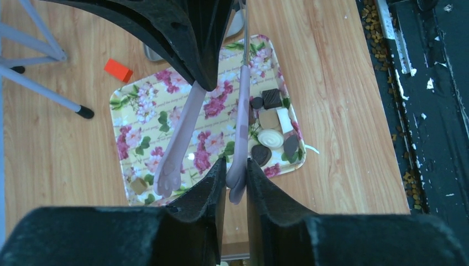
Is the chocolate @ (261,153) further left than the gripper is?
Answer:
no
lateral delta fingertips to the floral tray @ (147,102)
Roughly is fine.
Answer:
left 6 in
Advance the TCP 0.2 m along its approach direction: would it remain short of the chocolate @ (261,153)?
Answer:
no
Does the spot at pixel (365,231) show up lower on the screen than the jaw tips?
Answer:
yes
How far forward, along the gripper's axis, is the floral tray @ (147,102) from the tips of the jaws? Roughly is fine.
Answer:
9 in
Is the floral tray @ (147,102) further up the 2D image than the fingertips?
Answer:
yes
